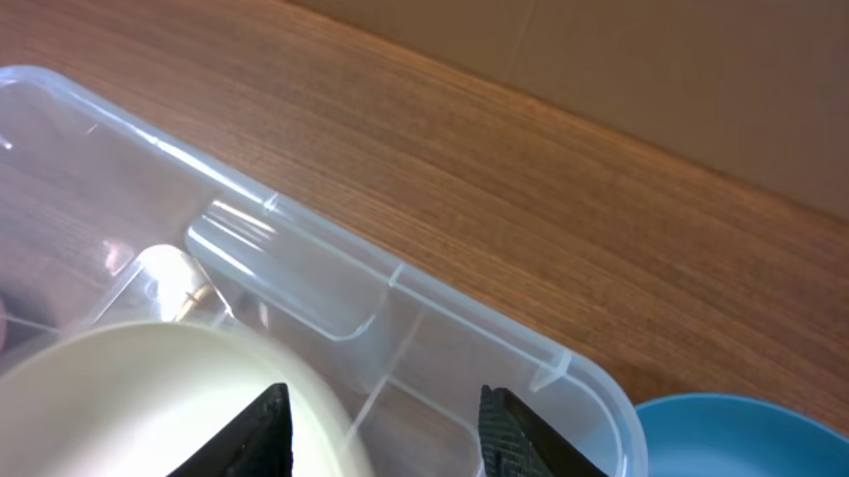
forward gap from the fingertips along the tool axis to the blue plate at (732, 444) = 10.6 cm.
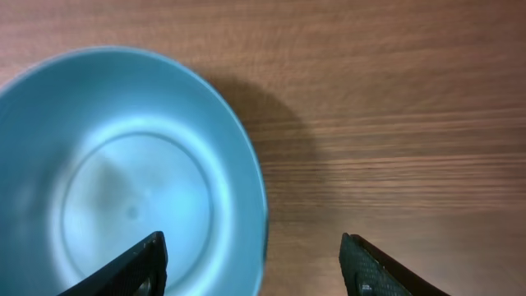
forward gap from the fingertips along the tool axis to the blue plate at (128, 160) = 10.4 cm.
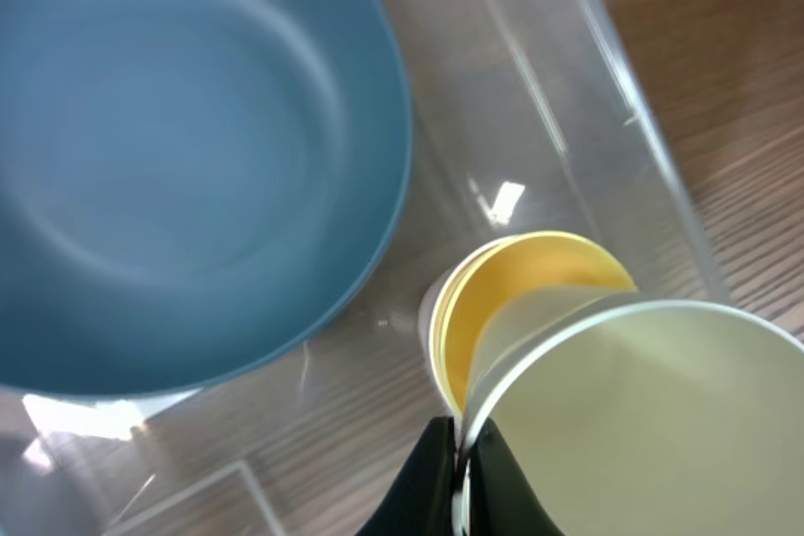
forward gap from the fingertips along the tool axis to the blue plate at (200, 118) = 15.5 cm.
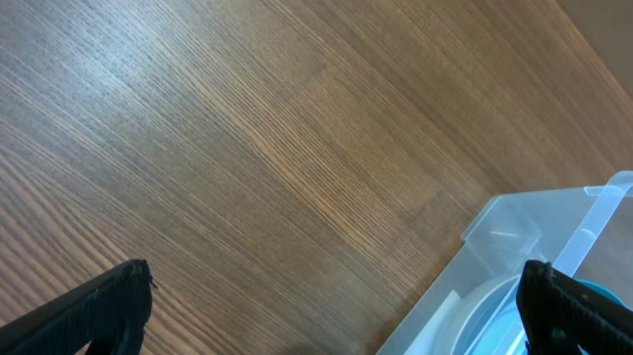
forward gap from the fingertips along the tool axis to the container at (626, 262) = 18.2 cm.
